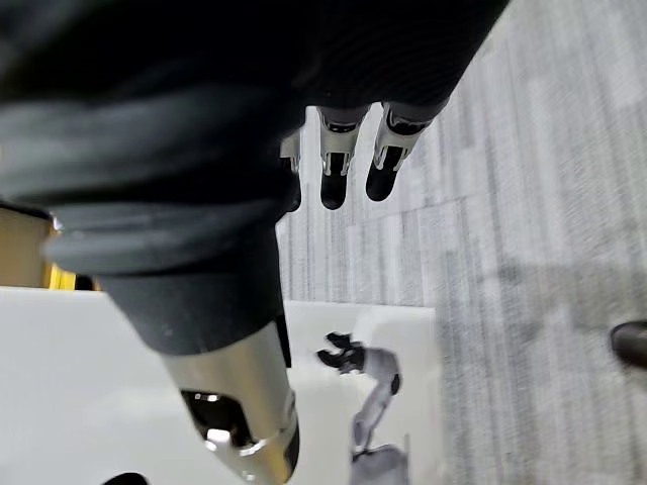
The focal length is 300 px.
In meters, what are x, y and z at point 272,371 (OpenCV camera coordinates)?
(-0.011, 0.031, 0.080)

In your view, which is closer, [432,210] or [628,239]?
[628,239]

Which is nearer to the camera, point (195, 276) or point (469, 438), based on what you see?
point (195, 276)

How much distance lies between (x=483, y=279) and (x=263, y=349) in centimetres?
63.4

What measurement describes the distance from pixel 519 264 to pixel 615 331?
170 mm

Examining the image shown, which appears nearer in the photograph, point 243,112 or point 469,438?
point 243,112

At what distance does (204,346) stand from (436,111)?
0.091 metres

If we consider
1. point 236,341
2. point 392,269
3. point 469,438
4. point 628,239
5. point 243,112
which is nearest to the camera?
point 243,112

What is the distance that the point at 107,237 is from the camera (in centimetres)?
5.7

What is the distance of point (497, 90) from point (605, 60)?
0.172m

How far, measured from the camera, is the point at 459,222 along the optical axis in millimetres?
645

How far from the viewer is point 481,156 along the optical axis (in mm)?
635

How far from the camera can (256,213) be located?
0.192 ft

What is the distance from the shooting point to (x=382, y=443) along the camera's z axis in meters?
0.445

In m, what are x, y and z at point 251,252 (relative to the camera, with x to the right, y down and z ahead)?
(-0.013, 0.000, 0.063)

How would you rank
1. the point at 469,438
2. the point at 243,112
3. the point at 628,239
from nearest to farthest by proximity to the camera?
the point at 243,112 → the point at 628,239 → the point at 469,438

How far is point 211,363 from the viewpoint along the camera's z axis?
0.069m

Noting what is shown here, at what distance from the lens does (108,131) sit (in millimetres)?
44

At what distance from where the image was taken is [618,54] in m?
0.520

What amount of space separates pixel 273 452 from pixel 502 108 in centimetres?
75.0

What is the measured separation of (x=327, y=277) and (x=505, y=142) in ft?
1.655

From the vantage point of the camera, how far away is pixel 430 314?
2.148ft

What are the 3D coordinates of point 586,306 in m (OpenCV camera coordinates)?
(0.456, 0.091, 0.508)
